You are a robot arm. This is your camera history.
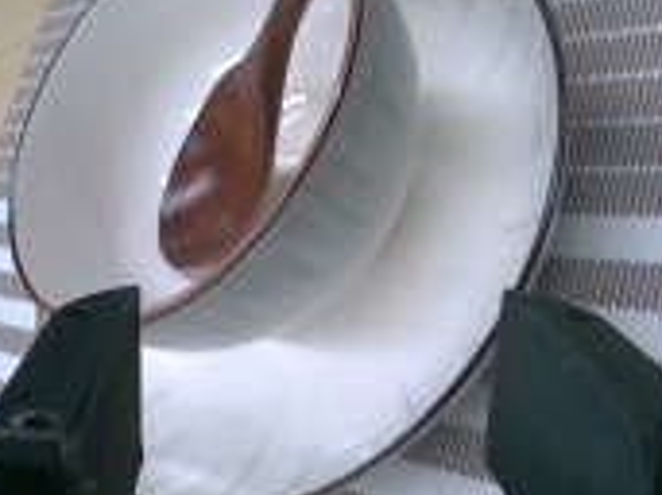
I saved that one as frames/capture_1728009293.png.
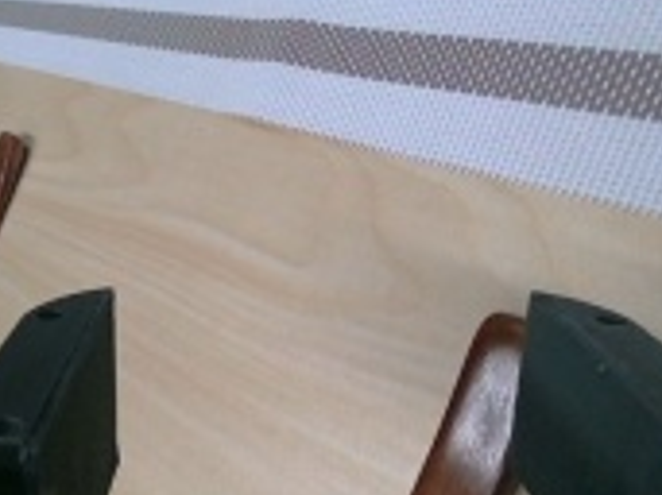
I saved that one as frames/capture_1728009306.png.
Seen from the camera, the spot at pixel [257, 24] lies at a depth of two hundred twenty millimetres.
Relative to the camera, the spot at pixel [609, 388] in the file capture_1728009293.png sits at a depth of eighty millimetres.
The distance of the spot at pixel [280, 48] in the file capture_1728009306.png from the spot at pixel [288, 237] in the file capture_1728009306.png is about fifty-one millimetres.
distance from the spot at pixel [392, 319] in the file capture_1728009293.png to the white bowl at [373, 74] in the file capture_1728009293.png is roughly seventy-one millimetres
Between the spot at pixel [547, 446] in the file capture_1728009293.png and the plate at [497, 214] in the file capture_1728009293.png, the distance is one hundred twenty-eight millimetres.
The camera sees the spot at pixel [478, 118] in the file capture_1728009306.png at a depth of one hundred sixty-seven millimetres.
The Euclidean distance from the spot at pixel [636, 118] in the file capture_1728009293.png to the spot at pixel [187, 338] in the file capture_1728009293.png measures one hundred twenty millimetres.
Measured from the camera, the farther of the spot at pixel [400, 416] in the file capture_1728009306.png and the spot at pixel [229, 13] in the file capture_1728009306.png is the spot at pixel [229, 13] in the file capture_1728009306.png.
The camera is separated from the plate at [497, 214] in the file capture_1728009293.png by two hundred fourteen millimetres.
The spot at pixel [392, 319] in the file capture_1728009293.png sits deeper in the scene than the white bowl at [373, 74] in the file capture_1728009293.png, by forty-five millimetres.
